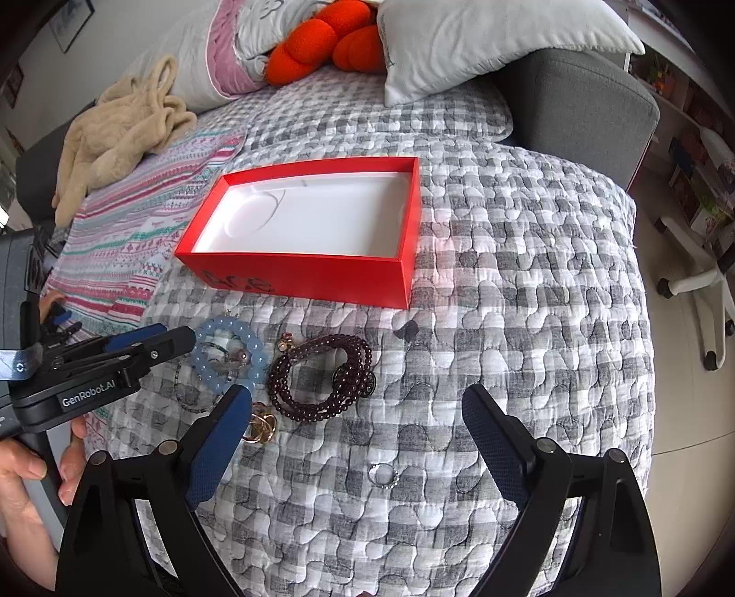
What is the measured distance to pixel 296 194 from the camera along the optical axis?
21.6 centimetres

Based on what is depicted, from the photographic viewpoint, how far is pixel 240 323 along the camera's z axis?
21.2 centimetres

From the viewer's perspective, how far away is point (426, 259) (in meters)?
0.206

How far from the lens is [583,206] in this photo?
0.642ft

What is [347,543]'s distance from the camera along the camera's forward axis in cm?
12.8

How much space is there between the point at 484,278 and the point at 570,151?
264 millimetres

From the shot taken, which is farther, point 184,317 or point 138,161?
point 138,161

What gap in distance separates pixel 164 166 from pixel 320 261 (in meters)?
0.661

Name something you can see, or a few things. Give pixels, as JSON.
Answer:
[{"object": "light blue bead bracelet", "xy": [206, 358]}, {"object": "beige garment", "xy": [123, 128]}, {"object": "grey armrest", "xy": [579, 109]}, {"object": "small silver ring", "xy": [382, 475]}, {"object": "orange plush", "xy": [321, 41]}, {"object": "dark red bead strand", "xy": [317, 381]}]

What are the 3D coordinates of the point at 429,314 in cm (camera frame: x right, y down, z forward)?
(4.7, 0.3, 18.6)

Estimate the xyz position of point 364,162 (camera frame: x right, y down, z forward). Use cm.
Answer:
(0.4, -11.0, 19.0)

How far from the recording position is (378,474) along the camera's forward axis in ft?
0.482

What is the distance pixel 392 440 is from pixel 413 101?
17.70 inches

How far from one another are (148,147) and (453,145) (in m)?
0.768

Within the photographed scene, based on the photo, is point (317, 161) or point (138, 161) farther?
point (138, 161)

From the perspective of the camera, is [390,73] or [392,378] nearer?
[392,378]

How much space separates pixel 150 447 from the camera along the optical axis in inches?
6.90

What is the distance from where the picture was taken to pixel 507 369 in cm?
15.9
